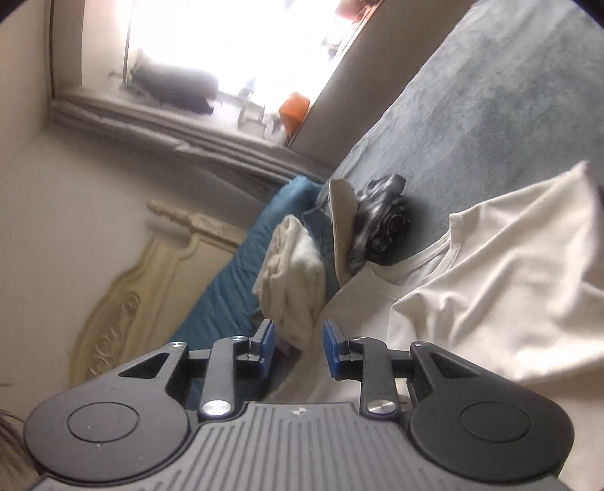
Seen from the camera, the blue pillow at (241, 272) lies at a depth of 97.5 centimetres.
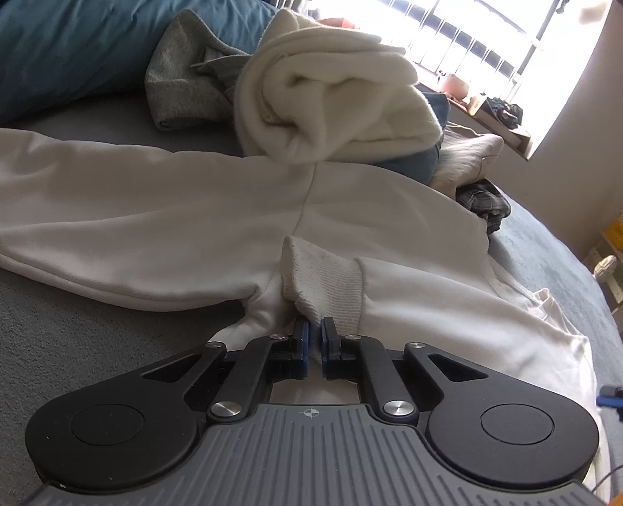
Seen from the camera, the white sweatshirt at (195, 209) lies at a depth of 19.2 centimetres.
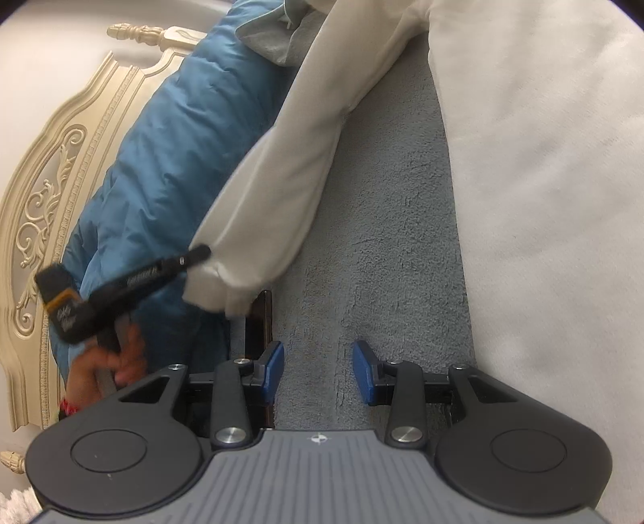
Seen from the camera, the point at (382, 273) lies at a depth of 15.2 centimetres.
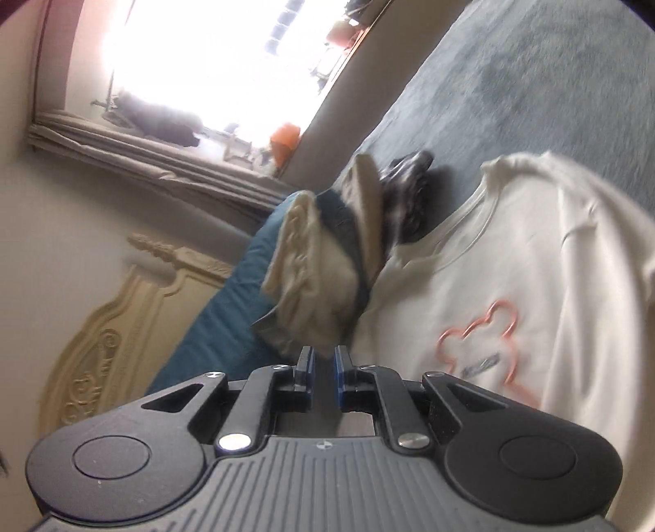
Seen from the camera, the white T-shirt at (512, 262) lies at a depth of 27.8 centimetres.
